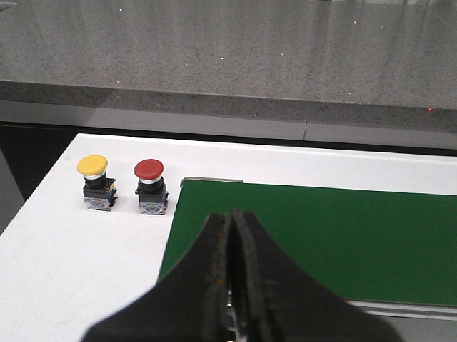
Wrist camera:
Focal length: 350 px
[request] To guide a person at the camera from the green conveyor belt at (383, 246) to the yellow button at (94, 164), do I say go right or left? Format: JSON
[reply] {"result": "left"}
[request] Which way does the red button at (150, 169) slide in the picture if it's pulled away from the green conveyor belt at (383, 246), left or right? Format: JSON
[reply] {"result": "left"}
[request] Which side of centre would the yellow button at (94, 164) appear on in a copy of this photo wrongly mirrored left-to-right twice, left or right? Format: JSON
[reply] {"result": "left"}
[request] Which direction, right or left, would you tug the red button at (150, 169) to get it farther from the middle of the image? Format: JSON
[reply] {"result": "left"}
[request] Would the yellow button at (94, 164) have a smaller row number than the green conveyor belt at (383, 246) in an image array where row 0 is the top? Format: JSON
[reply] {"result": "yes"}
